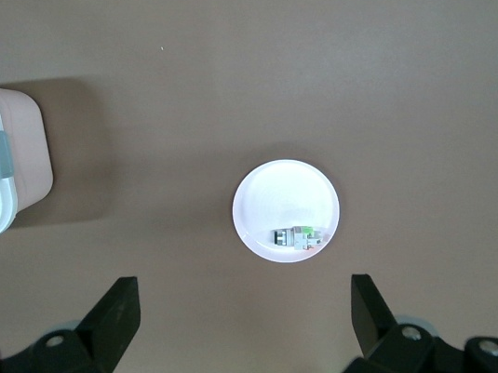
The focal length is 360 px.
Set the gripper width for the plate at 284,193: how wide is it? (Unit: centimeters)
18.4 centimeters.
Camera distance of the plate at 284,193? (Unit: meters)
0.630 meters.
